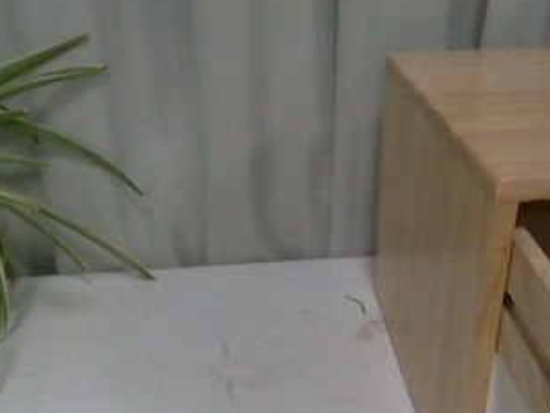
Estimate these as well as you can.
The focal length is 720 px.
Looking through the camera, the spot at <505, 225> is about 12.9 in away.
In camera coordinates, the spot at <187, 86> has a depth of 23.7 in.
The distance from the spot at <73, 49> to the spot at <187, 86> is 3.6 in.
